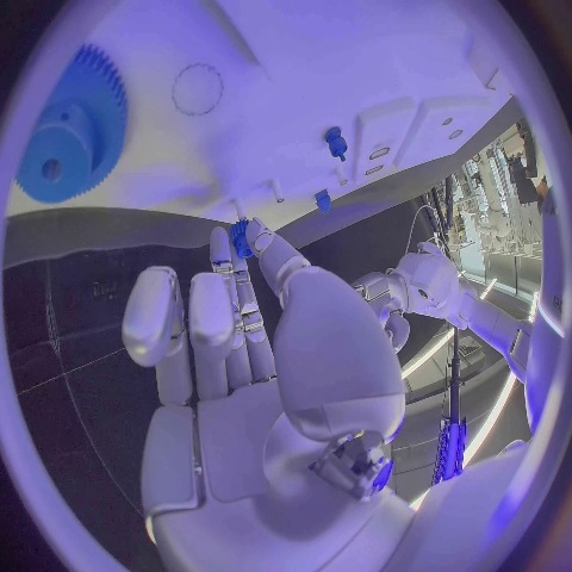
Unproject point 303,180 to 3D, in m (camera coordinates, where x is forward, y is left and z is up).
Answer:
(0.165, -0.025, 0.095)

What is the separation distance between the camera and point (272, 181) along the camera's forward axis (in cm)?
14.6

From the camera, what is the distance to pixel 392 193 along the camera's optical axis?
32.9 cm

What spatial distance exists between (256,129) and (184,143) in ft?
0.144

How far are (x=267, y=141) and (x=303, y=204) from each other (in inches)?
5.90

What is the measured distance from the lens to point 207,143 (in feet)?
0.247

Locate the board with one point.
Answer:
(298, 84)

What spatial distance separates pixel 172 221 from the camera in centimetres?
13.1

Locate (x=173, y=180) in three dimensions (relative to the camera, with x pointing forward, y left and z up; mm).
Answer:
(87, 74, 58)

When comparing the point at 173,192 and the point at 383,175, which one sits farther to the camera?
the point at 383,175

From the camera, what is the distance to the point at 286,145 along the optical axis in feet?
0.342

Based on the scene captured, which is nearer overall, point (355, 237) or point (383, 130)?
point (383, 130)

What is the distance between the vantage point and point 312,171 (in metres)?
0.151

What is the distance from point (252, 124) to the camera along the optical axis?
76 millimetres

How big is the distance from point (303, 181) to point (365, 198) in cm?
23.0

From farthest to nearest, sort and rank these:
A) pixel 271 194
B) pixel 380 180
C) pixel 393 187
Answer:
pixel 393 187 → pixel 380 180 → pixel 271 194

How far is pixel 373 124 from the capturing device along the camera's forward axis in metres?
0.089

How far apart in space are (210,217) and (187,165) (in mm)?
82

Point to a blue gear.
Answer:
(72, 125)
